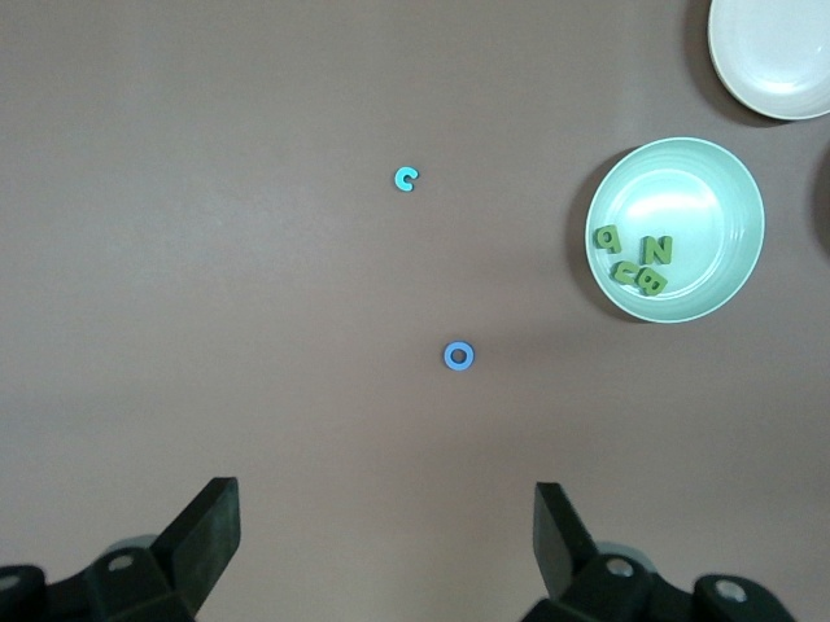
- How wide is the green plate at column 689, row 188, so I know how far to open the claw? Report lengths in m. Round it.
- Roughly 0.20 m.
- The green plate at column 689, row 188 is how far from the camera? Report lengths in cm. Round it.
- Roughly 55 cm.
